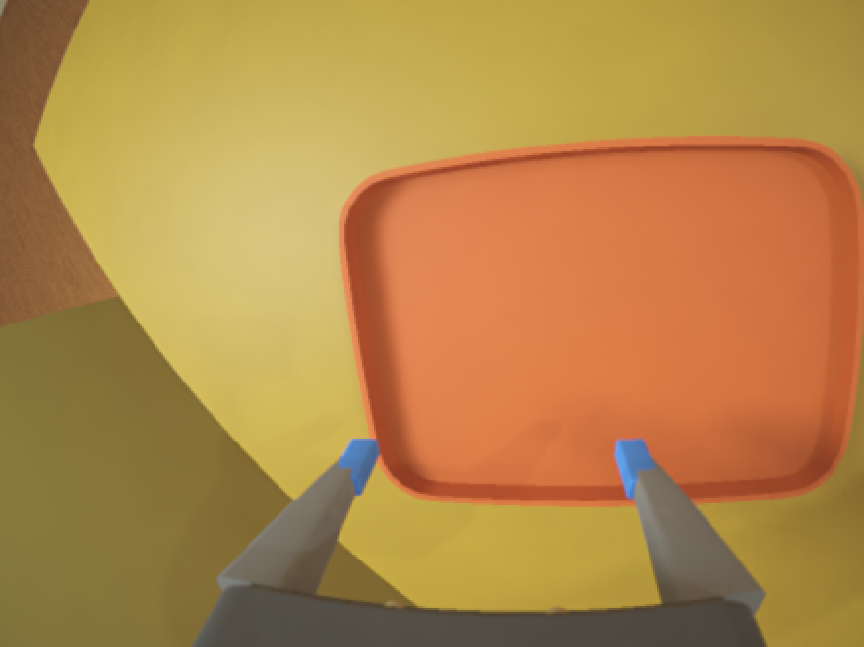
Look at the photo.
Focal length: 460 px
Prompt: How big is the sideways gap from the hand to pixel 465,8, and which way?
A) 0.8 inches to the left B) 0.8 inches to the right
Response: A)

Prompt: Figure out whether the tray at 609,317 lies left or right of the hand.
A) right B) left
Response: A)

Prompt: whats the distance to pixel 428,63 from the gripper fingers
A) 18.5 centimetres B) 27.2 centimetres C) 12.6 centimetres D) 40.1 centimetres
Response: A)

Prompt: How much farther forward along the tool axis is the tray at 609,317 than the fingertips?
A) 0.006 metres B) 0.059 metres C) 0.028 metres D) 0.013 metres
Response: B)

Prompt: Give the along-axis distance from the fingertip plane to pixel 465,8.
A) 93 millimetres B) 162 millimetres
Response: A)

